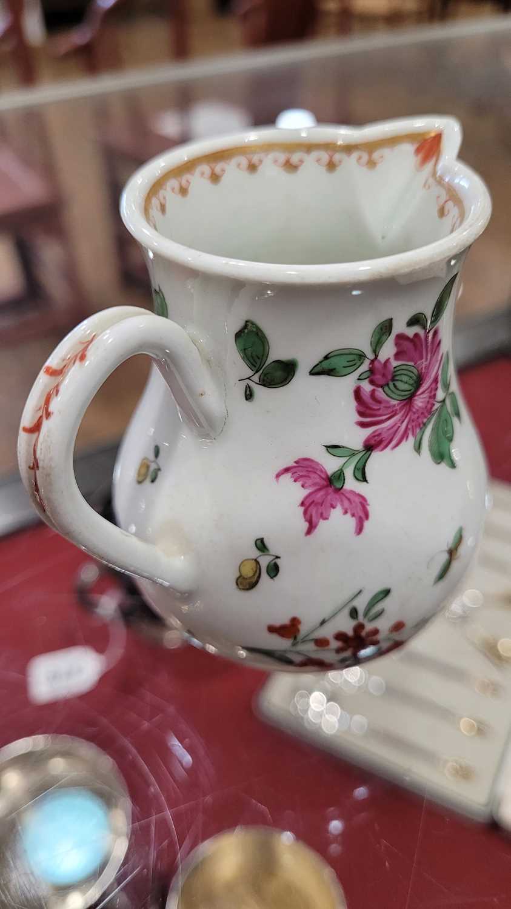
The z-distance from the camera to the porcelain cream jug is 198 mm.
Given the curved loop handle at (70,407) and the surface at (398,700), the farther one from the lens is the surface at (398,700).
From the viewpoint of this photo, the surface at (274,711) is 256 mm away.
